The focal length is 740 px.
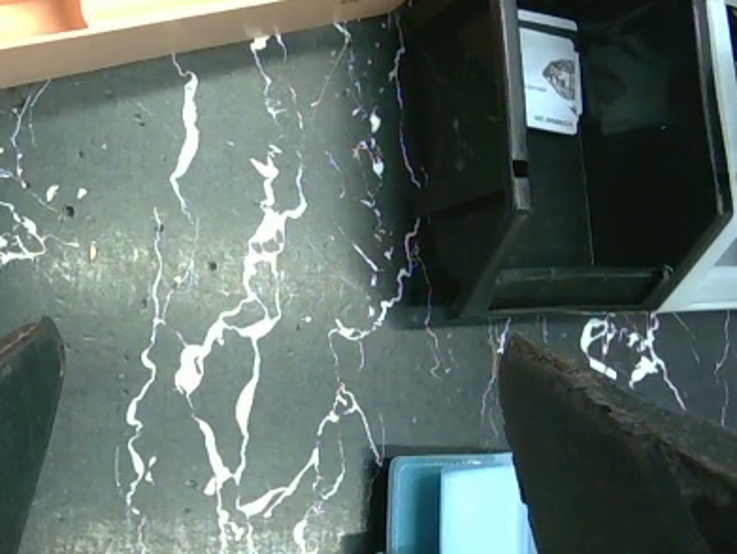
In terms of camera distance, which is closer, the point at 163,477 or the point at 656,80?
the point at 163,477

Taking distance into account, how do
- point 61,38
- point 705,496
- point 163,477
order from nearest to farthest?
point 705,496, point 61,38, point 163,477

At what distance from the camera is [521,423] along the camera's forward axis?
14.0 centimetres

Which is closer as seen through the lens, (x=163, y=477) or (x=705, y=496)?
(x=705, y=496)

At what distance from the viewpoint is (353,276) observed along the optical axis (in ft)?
1.129

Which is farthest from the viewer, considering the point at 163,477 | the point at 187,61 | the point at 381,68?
the point at 381,68

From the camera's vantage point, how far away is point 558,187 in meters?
0.400

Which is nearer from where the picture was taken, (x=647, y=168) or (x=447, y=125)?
(x=447, y=125)

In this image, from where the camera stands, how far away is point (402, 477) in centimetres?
32.6

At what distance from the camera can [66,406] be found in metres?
0.281

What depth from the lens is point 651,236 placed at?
1.230 feet

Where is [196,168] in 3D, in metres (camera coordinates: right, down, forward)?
(-0.075, -0.047, 0.315)

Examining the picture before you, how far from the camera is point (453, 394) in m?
0.361

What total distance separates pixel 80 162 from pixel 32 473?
0.191m

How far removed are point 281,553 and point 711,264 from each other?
0.239m

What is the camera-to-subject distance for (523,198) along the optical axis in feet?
0.963

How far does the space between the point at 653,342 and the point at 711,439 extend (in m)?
0.346

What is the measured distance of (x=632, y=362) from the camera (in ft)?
1.359

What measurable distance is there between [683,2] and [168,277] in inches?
10.56

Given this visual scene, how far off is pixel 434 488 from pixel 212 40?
217 mm

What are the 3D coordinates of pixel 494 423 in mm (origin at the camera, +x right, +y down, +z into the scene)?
(60, 71, 370)

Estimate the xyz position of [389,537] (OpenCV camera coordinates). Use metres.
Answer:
(0.008, 0.112, 0.322)

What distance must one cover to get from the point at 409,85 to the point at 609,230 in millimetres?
129
